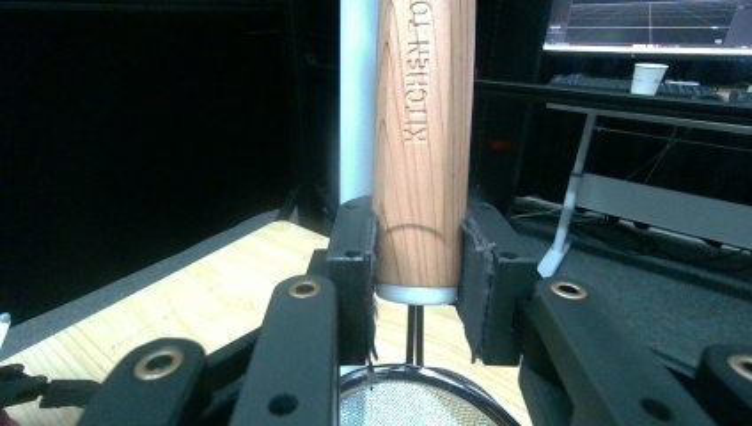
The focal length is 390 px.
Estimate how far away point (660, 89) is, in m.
1.06
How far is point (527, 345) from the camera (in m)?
0.07
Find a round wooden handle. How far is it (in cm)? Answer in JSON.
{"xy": [426, 29], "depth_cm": 8.5}
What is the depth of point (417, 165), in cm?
8.9
